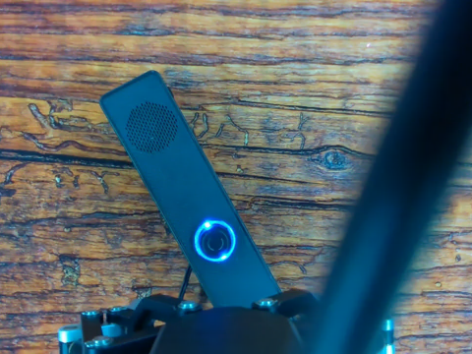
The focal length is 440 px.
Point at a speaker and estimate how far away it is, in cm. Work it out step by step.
Location: (142, 111)
Opposite edges: (160, 210), (218, 178)
Span in the image = √((218 - 160)² + (210 - 178)²) = 66 px
Real span ≈ 5.8 cm
Depth = focal length × real span / span in the image = 440 × 5.8 / 66 = 38.7 cm
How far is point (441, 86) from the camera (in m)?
0.448
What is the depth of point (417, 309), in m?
0.454
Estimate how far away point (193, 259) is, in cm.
39.2
